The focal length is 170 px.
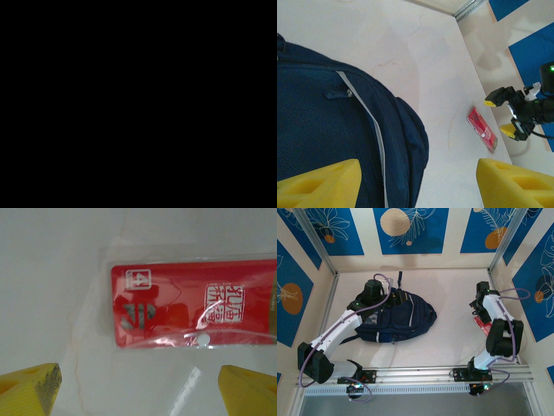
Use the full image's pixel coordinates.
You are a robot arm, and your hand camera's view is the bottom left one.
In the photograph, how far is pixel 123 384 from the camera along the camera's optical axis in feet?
0.586

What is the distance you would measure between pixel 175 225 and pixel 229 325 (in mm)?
105

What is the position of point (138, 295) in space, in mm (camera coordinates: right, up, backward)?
(1, 15, -154)

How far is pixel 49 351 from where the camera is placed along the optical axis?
0.572 ft

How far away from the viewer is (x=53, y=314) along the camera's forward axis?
0.168 meters

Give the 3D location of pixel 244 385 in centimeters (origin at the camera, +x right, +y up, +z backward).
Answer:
(4.7, -3.2, -7.3)

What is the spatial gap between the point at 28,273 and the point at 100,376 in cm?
12.5

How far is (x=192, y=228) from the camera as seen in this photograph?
0.153 metres

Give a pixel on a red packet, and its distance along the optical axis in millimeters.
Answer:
(194, 303), 155 millimeters

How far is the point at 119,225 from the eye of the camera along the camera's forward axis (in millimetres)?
154

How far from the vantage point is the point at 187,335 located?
0.524 ft

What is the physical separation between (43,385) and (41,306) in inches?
4.29

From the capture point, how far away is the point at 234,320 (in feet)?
0.519

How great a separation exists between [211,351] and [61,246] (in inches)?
6.99

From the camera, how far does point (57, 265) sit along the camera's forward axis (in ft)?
0.526
